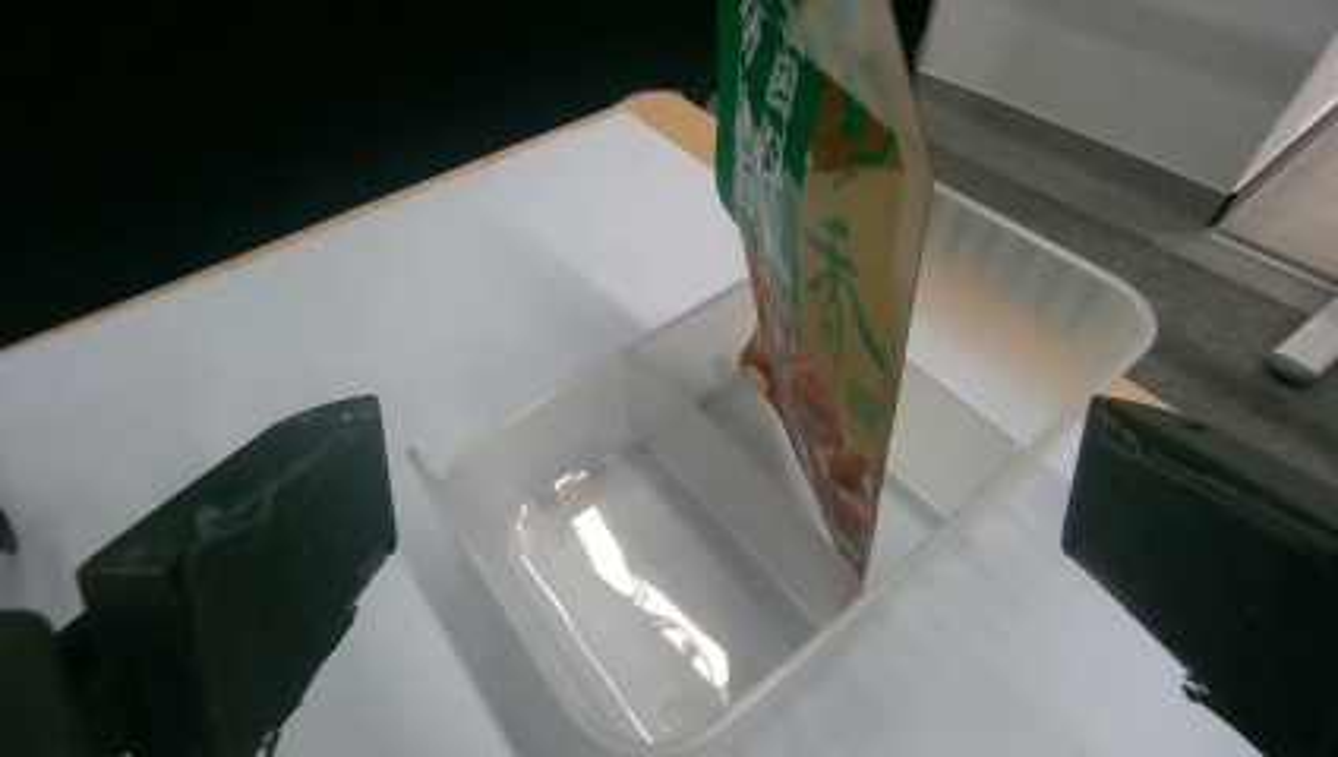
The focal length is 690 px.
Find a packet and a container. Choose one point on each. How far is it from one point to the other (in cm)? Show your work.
Packet: pixel (825, 181), depth ≈ 15.9 cm
Container: pixel (661, 581), depth ≈ 27.7 cm
Offset across the image ≈ 13.4 cm
Depth offset = 27.7 - 15.9 = 11.8 cm
Straight-line distance = sqrt(offset across the image^2 + depth offset^2) = sqrt(13.4^2 + 11.8^2) = 17.9 cm
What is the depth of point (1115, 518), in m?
0.078
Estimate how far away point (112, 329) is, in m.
0.388
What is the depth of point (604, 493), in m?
0.305
